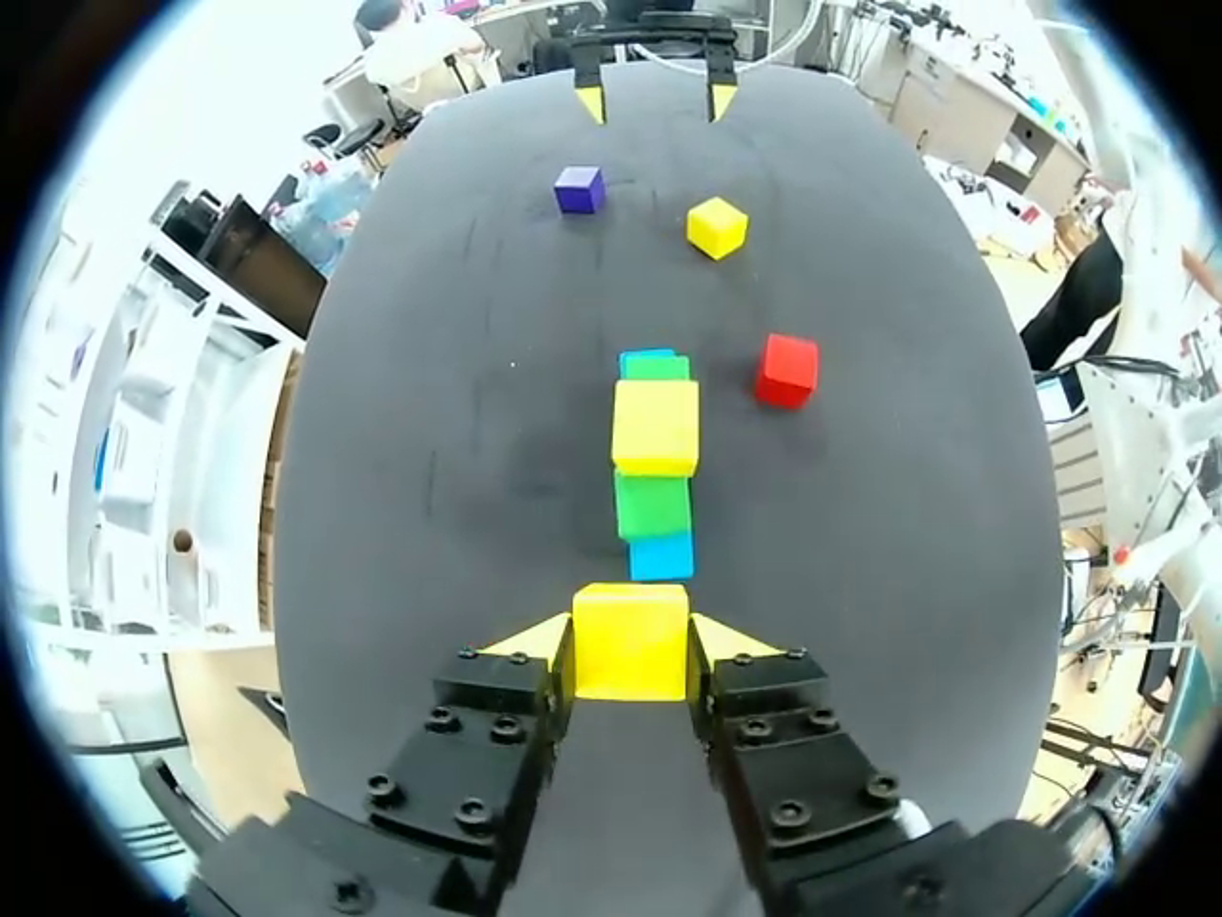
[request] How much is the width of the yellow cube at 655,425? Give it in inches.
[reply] 1.2 inches.
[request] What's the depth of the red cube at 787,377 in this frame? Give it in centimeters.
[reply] 20.6 centimeters.
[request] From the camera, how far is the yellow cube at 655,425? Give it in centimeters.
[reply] 14.6 centimeters.
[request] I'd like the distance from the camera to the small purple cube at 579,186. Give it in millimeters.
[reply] 256 millimeters.
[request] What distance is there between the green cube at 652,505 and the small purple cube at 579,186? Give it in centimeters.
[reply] 25.6 centimeters.
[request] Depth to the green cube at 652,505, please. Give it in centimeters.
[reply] 16.5 centimeters.
